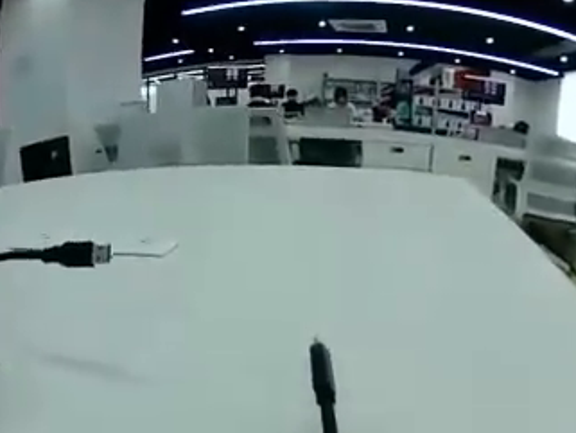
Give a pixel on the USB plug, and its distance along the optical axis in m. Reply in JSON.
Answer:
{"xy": [87, 256], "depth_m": 0.207}

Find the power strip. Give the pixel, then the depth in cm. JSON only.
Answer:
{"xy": [140, 248], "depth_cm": 41.4}

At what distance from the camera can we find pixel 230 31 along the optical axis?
232.01 inches

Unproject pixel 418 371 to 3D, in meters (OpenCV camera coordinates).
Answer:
(0.079, 0.093, 0.204)

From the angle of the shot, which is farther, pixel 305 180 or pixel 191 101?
pixel 191 101

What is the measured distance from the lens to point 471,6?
4013 millimetres

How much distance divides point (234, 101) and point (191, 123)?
4355mm

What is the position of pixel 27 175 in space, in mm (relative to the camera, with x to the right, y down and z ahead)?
(-1935, -403, 2316)

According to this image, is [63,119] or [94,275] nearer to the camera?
[94,275]

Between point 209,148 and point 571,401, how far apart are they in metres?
1.104

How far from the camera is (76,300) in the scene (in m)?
0.301

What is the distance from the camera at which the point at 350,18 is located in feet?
18.453

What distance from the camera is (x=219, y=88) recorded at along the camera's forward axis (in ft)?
16.598

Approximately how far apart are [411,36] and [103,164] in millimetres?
5134

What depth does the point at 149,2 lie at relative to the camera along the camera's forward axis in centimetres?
433.7

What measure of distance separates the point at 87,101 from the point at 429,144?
255.7cm

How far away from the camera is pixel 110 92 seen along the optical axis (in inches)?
114.01

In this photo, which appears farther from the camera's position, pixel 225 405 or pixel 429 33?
pixel 429 33

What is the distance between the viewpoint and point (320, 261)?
0.369 metres
